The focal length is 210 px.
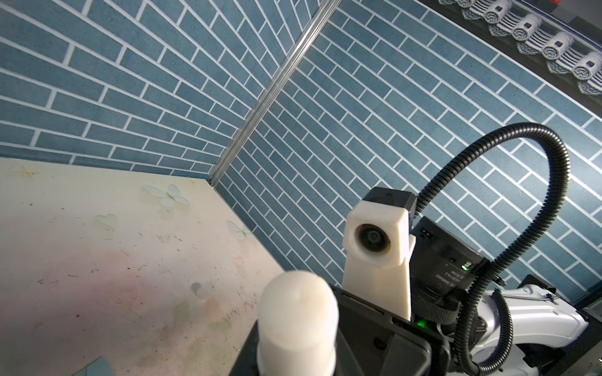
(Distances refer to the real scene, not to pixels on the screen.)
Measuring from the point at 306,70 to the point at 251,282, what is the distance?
66.1 centimetres

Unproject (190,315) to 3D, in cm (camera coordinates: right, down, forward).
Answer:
(-18.5, 18.5, 38.1)

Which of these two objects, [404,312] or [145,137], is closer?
[404,312]

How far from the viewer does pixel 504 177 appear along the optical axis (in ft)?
1.823

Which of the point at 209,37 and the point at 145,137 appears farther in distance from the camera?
the point at 145,137

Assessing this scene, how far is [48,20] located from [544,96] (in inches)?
39.37

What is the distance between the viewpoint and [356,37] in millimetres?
661

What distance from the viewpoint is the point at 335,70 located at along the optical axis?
68.7 centimetres

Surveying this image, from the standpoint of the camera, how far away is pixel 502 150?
0.555 metres

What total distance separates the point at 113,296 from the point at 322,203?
0.563 m

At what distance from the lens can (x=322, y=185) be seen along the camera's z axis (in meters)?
0.718

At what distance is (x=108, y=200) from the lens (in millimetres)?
437

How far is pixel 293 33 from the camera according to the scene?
662mm

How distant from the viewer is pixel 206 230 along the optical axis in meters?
0.581

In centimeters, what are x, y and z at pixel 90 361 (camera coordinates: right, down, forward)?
(-24.5, 17.5, 25.4)

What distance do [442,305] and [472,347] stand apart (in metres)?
0.087

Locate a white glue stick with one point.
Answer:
[298, 325]

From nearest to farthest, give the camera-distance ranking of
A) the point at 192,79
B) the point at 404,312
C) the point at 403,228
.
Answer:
1. the point at 403,228
2. the point at 404,312
3. the point at 192,79
